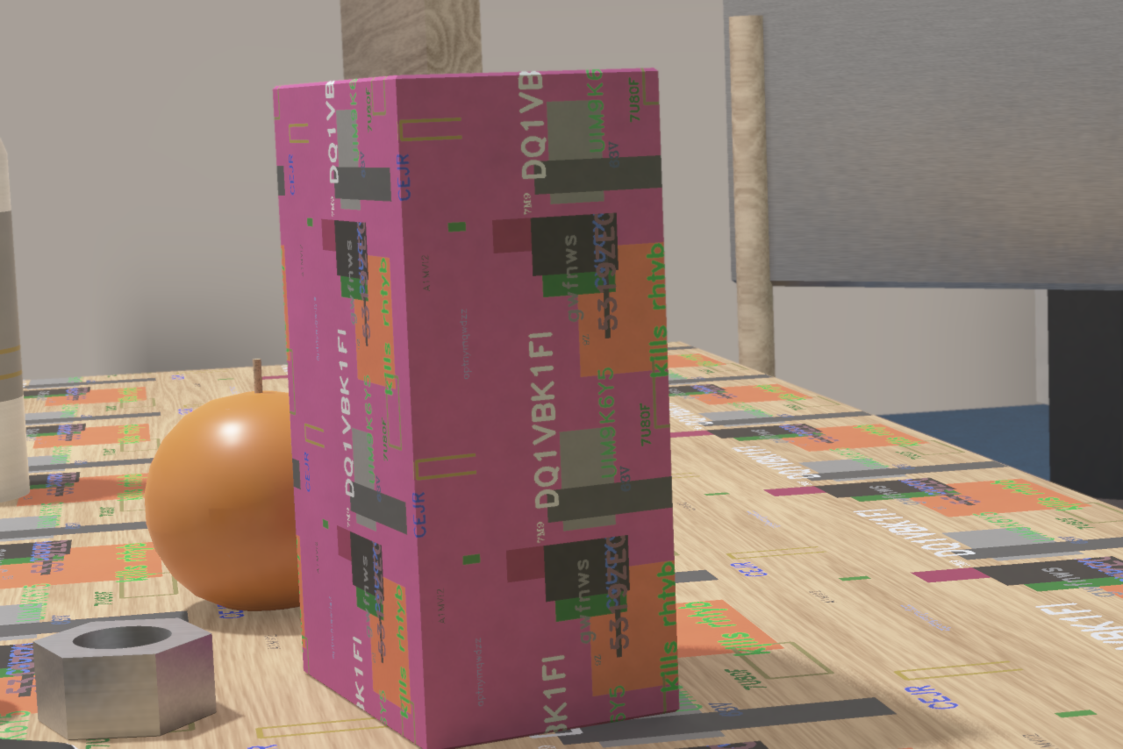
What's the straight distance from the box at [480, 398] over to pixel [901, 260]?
The actual distance between the box at [480, 398] and pixel [901, 260] is close to 118.1 centimetres.
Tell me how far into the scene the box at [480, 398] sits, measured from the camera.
Looking through the camera, the box at [480, 398] is about 51.0 centimetres away.
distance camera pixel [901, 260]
From the look of it, pixel [901, 260] is 165.6 centimetres from the camera.
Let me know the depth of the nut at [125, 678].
The camera is separated from the nut at [125, 678] by 53.4 centimetres.
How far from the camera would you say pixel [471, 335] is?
Pixel [471, 335] lies at roughly 50.8 centimetres from the camera.
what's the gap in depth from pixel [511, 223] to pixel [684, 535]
Taking pixel [511, 223] as the reference, pixel [684, 535] is farther away by 25.4 centimetres.
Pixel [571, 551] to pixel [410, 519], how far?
The Euclidean distance from pixel [571, 551] to pixel [410, 519] measures 4.0 centimetres.
